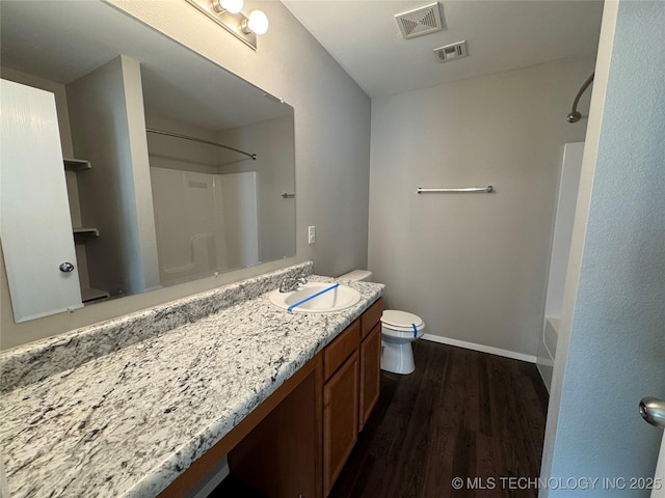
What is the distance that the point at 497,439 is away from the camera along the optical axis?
1474 millimetres

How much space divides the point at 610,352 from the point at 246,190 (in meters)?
1.47

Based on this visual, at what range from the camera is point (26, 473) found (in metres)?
0.43

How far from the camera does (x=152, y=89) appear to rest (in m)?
0.92

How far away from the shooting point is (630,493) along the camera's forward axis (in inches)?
29.9

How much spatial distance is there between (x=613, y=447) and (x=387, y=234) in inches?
80.2

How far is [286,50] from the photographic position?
1449mm

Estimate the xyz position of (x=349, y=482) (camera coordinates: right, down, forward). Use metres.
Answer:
(0.08, 1.11, 1.25)

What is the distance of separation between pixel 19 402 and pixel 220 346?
429mm

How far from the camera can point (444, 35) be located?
5.37ft

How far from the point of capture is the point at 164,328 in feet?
3.02

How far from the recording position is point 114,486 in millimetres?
408

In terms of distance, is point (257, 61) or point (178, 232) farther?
point (257, 61)

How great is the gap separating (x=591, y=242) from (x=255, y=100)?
144cm

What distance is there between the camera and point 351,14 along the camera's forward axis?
147 cm

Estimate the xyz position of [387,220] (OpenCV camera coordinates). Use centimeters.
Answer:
(55, -29, 263)

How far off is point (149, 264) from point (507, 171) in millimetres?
2466

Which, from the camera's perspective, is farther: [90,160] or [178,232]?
[178,232]

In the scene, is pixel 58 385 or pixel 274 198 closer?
pixel 58 385

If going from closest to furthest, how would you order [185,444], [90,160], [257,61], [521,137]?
[185,444] → [90,160] → [257,61] → [521,137]

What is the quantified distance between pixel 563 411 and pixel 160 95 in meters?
1.71

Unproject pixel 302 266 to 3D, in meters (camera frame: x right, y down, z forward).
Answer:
(-0.19, 0.11, 1.65)

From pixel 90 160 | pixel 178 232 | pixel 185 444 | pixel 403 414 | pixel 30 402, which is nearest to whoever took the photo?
pixel 185 444
